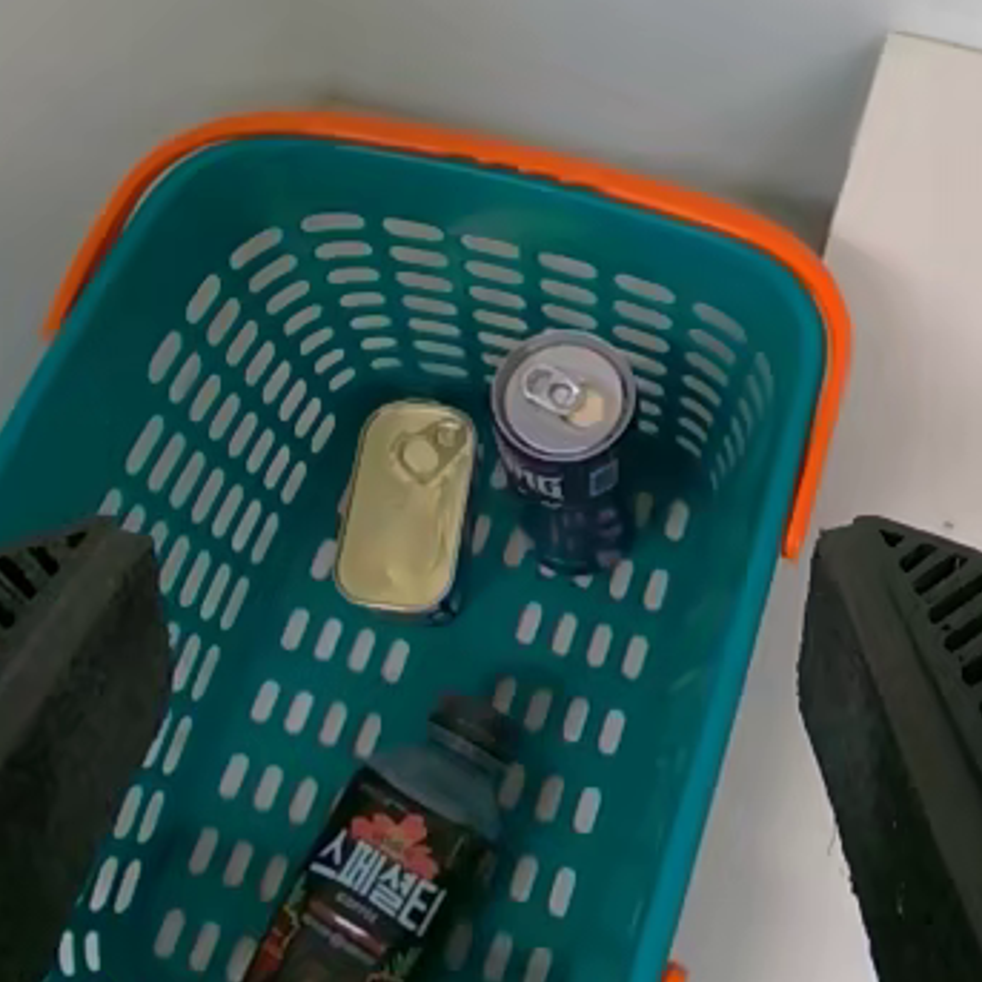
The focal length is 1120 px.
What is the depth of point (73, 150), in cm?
52.3
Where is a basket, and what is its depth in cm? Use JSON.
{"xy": [740, 639], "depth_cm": 33.1}
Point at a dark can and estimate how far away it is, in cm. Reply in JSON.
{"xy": [565, 453], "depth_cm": 41.5}
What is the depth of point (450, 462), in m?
0.525
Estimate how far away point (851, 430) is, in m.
0.428
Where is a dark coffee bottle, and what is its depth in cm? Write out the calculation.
Position in the image: (353, 920)
Endpoints: (309, 857), (446, 935)
Size in the image = √((446 - 309)² + (935 - 857)²) = 158 px
Actual size ≈ 6.3 cm
Depth = focal length · actual size / size in the image = 1120 · 6.3 / 158 = 44.7 cm
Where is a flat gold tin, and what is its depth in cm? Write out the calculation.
Position in the image: (405, 508)
Endpoints: (388, 610), (420, 398)
Size in the image = √((420 - 388)² + (610 - 398)²) = 214 px
Actual size ≈ 10.3 cm
Depth = focal length · actual size / size in the image = 1120 · 10.3 / 214 = 53.9 cm
